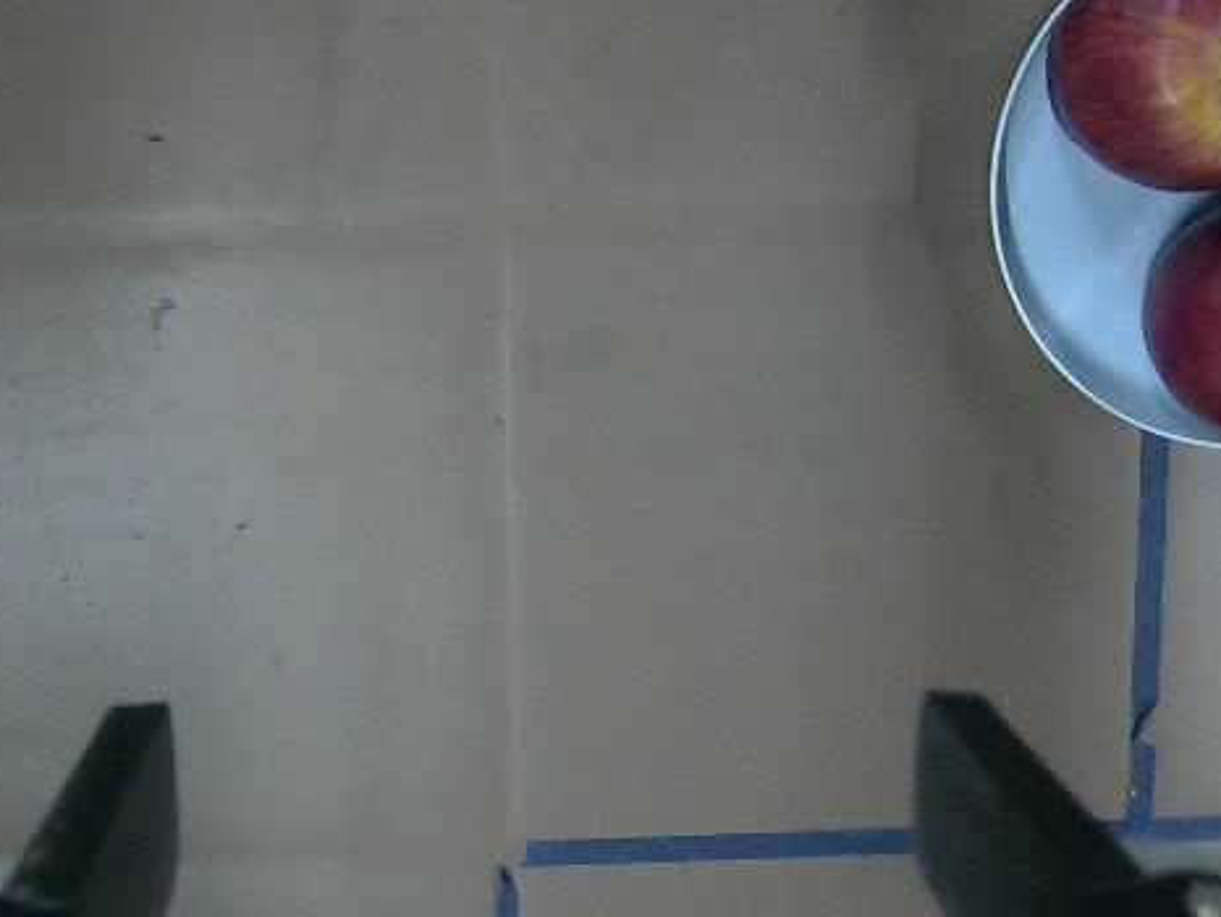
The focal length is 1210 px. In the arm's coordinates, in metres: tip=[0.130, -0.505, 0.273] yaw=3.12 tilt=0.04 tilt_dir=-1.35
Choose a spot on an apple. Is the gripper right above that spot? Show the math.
Apple: pixel (1167, 45)
Where the gripper would land: (494, 413)
Error right in the image ≈ 0.197 m
Error up in the image ≈ 0.116 m
Image right, in the arm's axes = (cos(yaw), sin(yaw)) = (cos(3.12), sin(3.12)) = (-1.000, 0.022)
Image up, in the arm's axes = (-sin(yaw), cos(yaw)) = (-0.022, -1.000)
Move = error right × image right + error up × image up = 0.197 × (-1.000, 0.022) + 0.116 × (-0.022, -1.000) = (-0.200, -0.112) m
New position = tip + move = (0.130, -0.505) + (-0.200, -0.112) = (-0.070, -0.617) m
Distance to move = √((-0.200)² + (-0.112)²) = 0.229 m
Lined up (within 0.02 m)? 0.229 ≥ 0.02, so no
